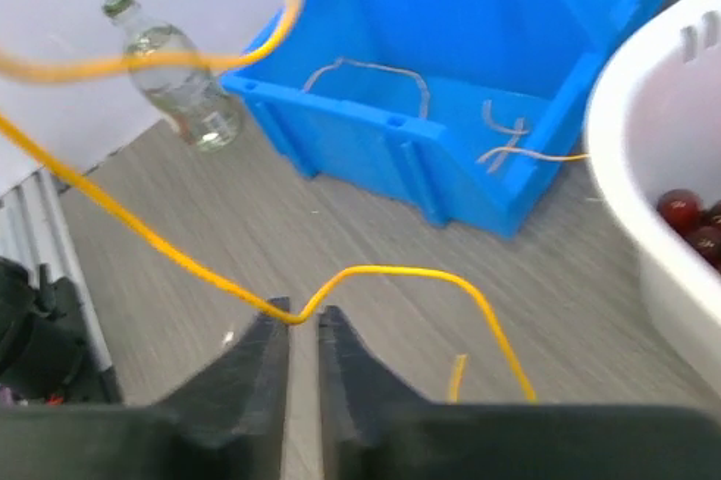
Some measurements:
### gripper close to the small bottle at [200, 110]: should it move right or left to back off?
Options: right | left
right

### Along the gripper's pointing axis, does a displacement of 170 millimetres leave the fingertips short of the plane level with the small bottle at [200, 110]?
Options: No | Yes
Yes

